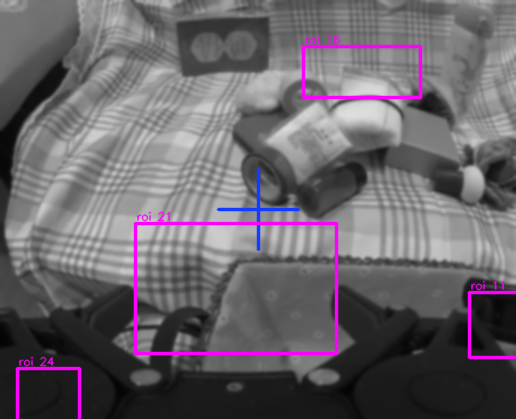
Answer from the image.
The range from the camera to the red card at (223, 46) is sixteen inches.
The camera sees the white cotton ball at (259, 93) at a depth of twelve inches.
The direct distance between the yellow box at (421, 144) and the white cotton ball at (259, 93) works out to seven inches.
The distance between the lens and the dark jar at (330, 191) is ten inches.
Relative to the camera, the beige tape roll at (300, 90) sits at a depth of eleven inches.
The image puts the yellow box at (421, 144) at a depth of eleven inches.
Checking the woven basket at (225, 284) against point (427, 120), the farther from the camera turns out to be point (427, 120).
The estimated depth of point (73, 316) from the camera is three inches.
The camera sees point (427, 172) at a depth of eleven inches.
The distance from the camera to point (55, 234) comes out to ten inches.
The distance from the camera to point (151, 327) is ten inches.
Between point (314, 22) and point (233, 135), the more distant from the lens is point (314, 22).
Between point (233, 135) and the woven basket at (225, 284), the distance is seven inches.
